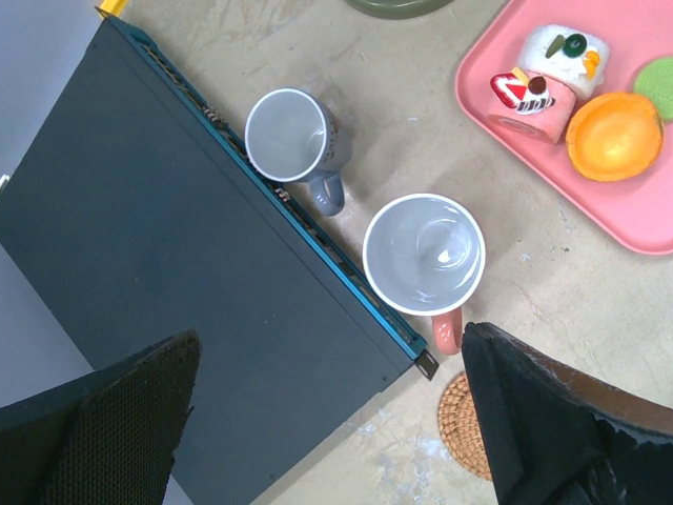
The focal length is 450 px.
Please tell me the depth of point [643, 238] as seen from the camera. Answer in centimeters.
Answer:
32.9
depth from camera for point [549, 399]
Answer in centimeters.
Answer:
8.4
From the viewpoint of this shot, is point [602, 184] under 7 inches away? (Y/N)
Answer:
N
